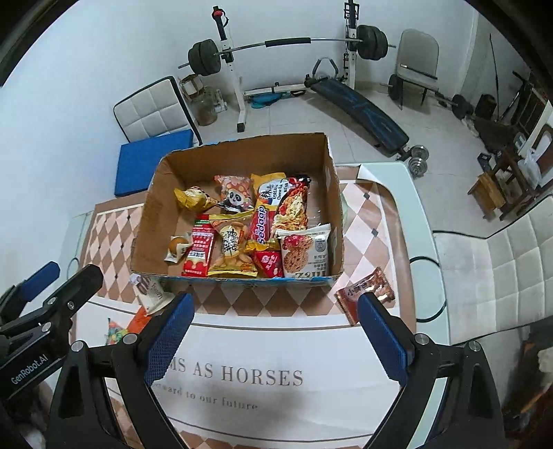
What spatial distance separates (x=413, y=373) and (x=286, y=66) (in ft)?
7.683

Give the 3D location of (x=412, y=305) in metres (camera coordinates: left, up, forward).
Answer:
(-0.258, -0.131, 0.328)

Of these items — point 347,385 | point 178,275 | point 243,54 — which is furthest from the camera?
point 243,54

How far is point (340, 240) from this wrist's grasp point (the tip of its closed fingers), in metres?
0.188

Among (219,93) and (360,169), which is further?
(219,93)

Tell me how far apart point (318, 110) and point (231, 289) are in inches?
75.67

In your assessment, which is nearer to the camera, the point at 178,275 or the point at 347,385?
the point at 347,385

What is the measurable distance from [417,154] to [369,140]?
41.4 cm

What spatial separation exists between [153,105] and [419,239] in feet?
4.105

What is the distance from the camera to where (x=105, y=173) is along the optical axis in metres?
0.846

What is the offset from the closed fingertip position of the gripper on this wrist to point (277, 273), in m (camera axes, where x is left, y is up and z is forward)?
(-0.002, -0.027, 0.233)

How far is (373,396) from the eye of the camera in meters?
0.272

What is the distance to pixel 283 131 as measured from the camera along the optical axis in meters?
1.655

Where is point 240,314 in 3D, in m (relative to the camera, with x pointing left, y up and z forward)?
(0.065, -0.146, 0.375)

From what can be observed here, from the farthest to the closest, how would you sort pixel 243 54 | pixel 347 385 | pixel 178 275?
1. pixel 243 54
2. pixel 178 275
3. pixel 347 385

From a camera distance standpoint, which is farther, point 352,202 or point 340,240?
point 352,202

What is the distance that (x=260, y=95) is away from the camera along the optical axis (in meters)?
1.856

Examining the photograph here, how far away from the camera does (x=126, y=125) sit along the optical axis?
894mm

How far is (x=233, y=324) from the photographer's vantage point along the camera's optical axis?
36.8cm

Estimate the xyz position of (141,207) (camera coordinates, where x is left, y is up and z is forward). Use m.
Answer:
(0.387, 0.080, 0.525)

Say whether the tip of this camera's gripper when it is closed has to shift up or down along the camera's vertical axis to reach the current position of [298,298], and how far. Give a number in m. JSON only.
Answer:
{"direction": "down", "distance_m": 0.077}

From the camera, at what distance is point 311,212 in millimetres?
427

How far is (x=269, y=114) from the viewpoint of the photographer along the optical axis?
179.6 cm

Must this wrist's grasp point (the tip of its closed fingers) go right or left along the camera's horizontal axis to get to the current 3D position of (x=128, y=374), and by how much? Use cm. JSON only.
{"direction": "left", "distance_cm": 5.2}

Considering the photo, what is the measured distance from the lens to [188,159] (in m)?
0.421

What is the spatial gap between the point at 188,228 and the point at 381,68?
8.015 ft

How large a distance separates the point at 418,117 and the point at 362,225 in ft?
6.828
